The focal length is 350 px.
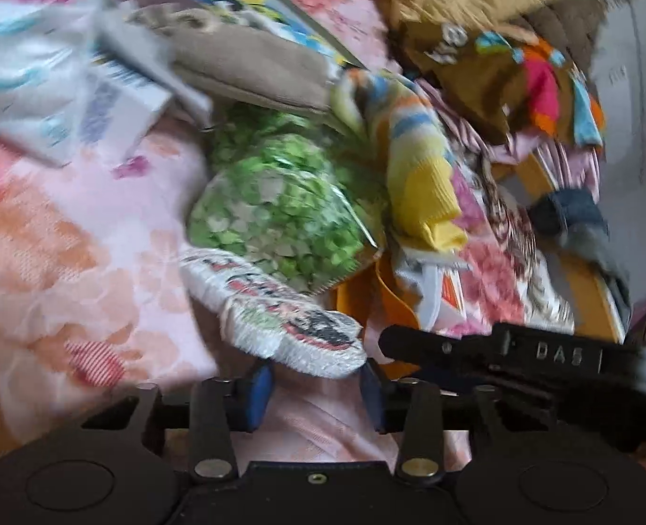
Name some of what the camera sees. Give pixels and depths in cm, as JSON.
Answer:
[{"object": "cartoon-printed pouch", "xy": [273, 320], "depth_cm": 13.5}, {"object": "beige fabric pouch", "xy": [247, 74], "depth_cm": 16.1}]

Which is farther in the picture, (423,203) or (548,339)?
(423,203)

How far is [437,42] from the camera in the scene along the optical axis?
0.591m

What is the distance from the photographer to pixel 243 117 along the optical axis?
196 millimetres

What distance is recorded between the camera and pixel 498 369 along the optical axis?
130 mm

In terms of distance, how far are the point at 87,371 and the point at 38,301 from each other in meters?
0.028

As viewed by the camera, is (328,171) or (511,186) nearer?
(328,171)

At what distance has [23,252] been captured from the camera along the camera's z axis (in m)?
0.084

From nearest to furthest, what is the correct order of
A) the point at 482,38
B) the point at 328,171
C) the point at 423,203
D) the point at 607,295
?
the point at 423,203
the point at 328,171
the point at 607,295
the point at 482,38

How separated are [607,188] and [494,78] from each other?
95.87 inches

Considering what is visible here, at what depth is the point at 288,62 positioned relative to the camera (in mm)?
200

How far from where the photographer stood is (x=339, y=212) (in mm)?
201

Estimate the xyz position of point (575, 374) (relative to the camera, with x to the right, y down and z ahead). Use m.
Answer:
(0.100, 0.042, 0.108)

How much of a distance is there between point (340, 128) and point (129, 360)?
0.644 feet

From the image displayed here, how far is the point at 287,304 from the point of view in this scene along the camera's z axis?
0.489 feet

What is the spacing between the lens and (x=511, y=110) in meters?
0.567

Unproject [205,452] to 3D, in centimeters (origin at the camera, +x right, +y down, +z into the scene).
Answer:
(-2.4, 3.9, 6.2)
